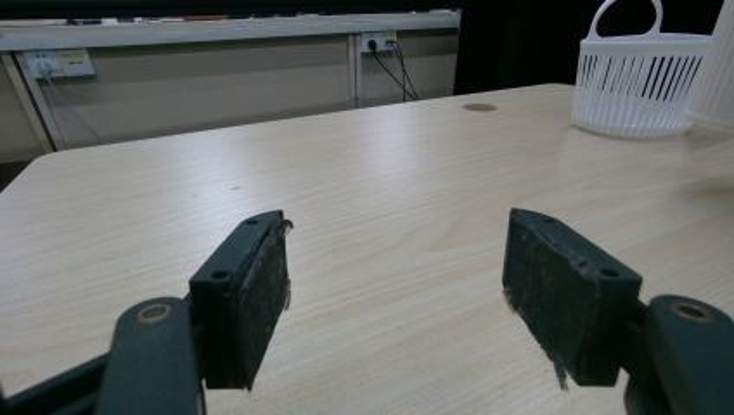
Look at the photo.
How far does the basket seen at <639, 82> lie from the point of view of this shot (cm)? The depth is 37.7 centimeters.
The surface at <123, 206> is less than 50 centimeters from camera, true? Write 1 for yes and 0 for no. 1
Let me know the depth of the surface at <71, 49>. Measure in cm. I'd estimate 122.2 centimeters.
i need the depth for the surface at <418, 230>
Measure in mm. Estimated at 258 millimeters.
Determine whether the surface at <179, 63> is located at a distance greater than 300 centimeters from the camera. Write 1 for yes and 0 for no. 0
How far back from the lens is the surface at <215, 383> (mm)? It's roughly 73 millimeters from the lens.
